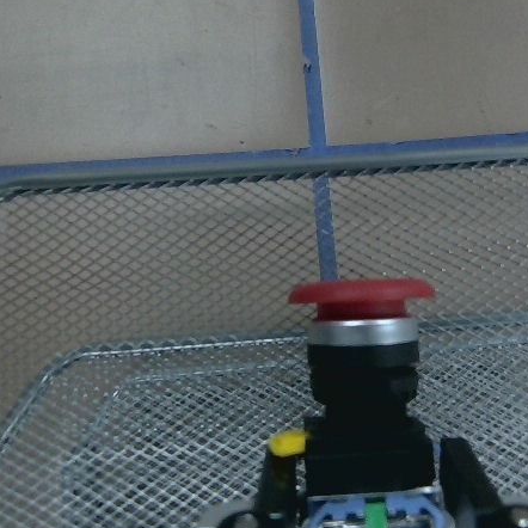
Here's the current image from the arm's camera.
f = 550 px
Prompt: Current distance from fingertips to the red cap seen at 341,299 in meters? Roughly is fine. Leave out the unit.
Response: 0.05

